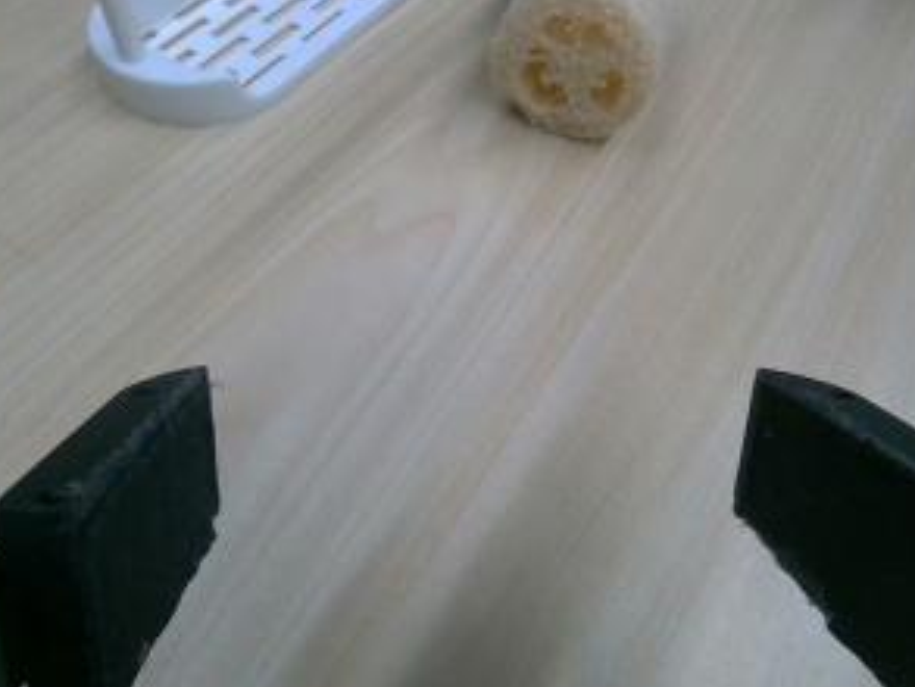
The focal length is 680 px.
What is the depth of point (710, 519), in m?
0.149
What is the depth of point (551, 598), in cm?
14.0
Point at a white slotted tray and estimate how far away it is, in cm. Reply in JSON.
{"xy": [195, 29], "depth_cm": 23.3}
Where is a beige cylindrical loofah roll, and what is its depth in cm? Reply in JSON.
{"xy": [582, 35], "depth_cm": 17.9}
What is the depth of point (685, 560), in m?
0.144
